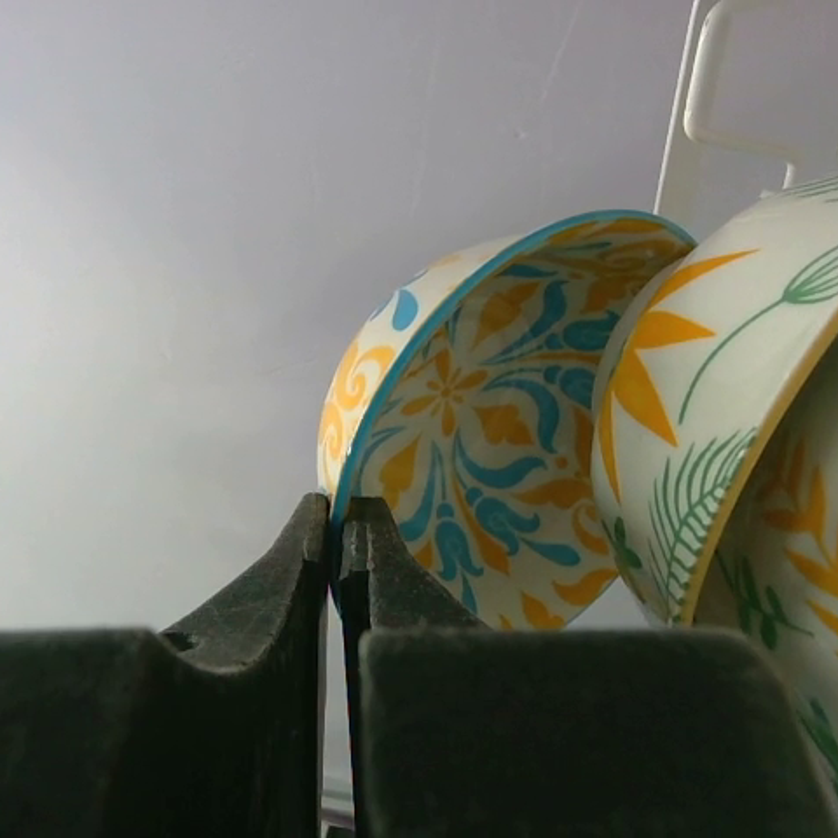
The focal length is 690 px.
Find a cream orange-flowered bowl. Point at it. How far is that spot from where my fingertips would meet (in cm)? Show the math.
Where the fingertips would meet: pixel (343, 506), depth: about 14.9 cm
Cream orange-flowered bowl: pixel (734, 327), depth: about 9.9 cm
Forward = object depth - fingertip depth = 9.9 - 14.9 = -5.0 cm
Right of the fingertips: about 5.9 cm
Down from the fingertips: about -3.2 cm
Straight-line distance = sqrt(forward^2 + right^2 + down^2) = sqrt((-5.0)^2 + 5.9^2 + (-3.2)^2) = 8.4 cm
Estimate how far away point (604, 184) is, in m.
0.407
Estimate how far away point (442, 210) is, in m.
0.433
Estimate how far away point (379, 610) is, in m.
0.084
